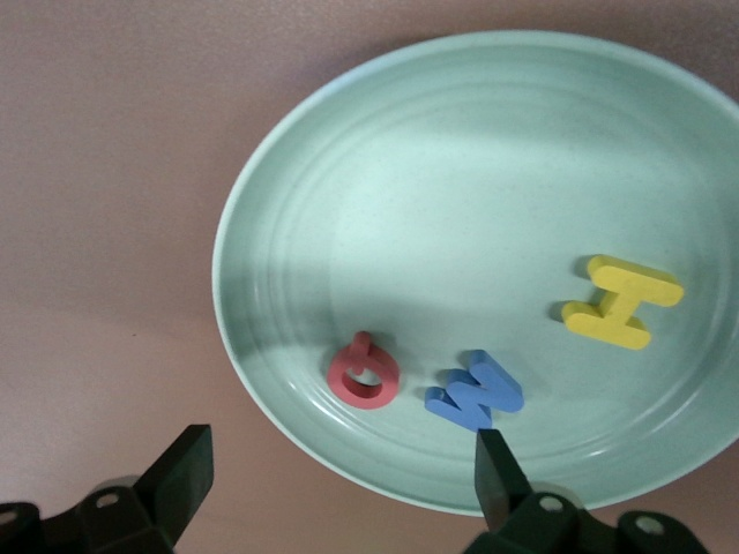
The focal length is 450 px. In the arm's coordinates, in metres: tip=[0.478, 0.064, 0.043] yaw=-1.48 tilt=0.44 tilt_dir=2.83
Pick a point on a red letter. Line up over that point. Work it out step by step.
Red letter: at (366, 372)
Going straight down, the gripper lands at: (368, 370)
Gap right in the image ≈ -0.001 m
Gap up in the image ≈ -0.001 m
Image right, in the arm's axes = (cos(yaw), sin(yaw)) = (cos(-1.48), sin(-1.48)) = (0.091, -0.996)
Image up, in the arm's axes = (-sin(yaw), cos(yaw)) = (0.996, 0.091)
Move = gap right × image right + gap up × image up = -0.001 × (0.091, -0.996) + (-0.001) × (0.996, 0.091) = (-0.001, 0.001) m
Target = tip + move = (0.478, 0.064) + (-0.001, 0.001) = (0.477, 0.065) m
Distance to move = √((-0.001)² + 0.001²) = 0.001 m
Lined up already (within 0.02 m)? 0.001 < 0.02, so yes
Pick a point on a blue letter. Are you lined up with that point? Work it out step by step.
Blue letter: at (476, 391)
Going straight down, the gripper lands at: (368, 370)
Gap right in the image ≈ 0.048 m
Gap up in the image ≈ 0.000 m
Image right, in the arm's axes = (cos(yaw), sin(yaw)) = (cos(-1.48), sin(-1.48)) = (0.091, -0.996)
Image up, in the arm's axes = (-sin(yaw), cos(yaw)) = (0.996, 0.091)
Move = gap right × image right + gap up × image up = 0.048 × (0.091, -0.996) + 0.000 × (0.996, 0.091) = (0.004, -0.048) m
Target = tip + move = (0.478, 0.064) + (0.004, -0.048) = (0.482, 0.016) m
Distance to move = √(0.004² + (-0.048)²) = 0.048 m
Lined up (within 0.02 m)? 0.048 ≥ 0.02, so no
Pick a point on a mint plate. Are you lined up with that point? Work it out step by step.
Mint plate: at (462, 173)
Going straight down, the gripper lands at: (368, 370)
Gap right in the image ≈ 0.036 m
Gap up in the image ≈ 0.092 m
Image right, in the arm's axes = (cos(yaw), sin(yaw)) = (cos(-1.48), sin(-1.48)) = (0.091, -0.996)
Image up, in the arm's axes = (-sin(yaw), cos(yaw)) = (0.996, 0.091)
Move = gap right × image right + gap up × image up = 0.036 × (0.091, -0.996) + 0.092 × (0.996, 0.091) = (0.095, -0.027) m
Target = tip + move = (0.478, 0.064) + (0.095, -0.027) = (0.573, 0.037) m
Distance to move = √(0.095² + (-0.027)²) = 0.099 m
Lined up (within 0.02 m)? 0.099 ≥ 0.02, so no
